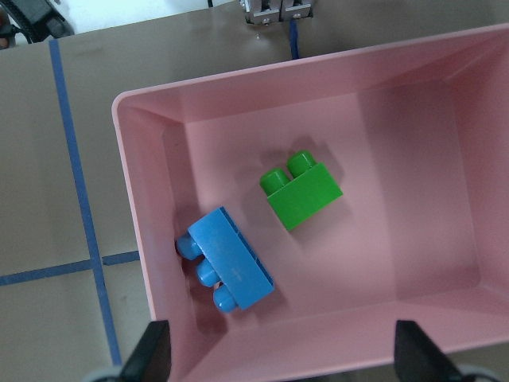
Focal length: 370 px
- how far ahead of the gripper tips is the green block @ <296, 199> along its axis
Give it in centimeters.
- About 20.5 cm, forward only.
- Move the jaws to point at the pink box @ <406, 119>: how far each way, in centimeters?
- Just 14.4 cm to the right and 10.8 cm up.
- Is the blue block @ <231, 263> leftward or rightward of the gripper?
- Going by the photo, left.
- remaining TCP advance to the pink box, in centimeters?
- Still 24.7 cm.
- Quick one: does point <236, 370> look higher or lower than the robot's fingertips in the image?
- In the image, point <236, 370> appears lower than the robot's fingertips.
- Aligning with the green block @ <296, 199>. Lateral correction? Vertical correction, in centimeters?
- It needs 2.5 cm to the right and 2.8 cm up.
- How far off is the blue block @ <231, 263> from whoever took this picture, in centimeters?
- 36.4 cm from the camera.
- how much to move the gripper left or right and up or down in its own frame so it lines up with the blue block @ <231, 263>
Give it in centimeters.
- To line the gripper up with the blue block @ <231, 263> in its own frame, it should move 3.9 cm to the left and 3.5 cm down.
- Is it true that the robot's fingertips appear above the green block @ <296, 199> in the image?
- No.
